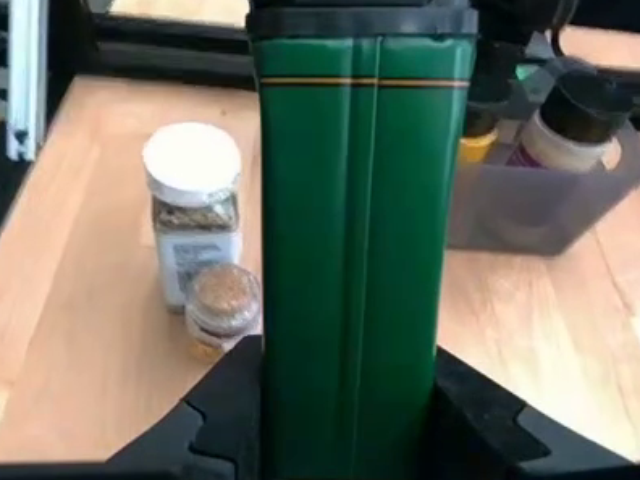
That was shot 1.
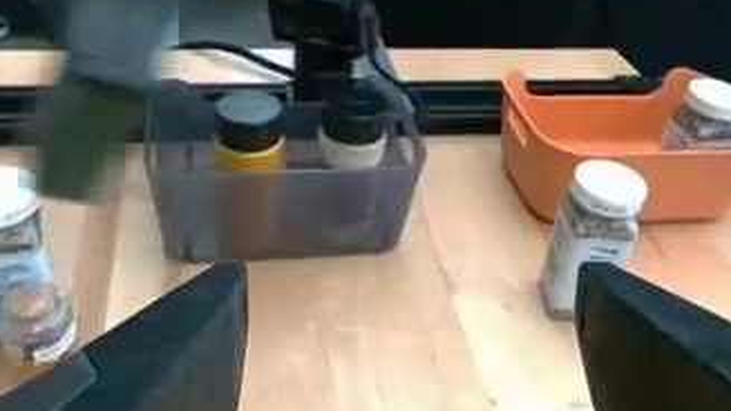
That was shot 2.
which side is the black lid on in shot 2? left
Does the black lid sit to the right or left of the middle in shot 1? right
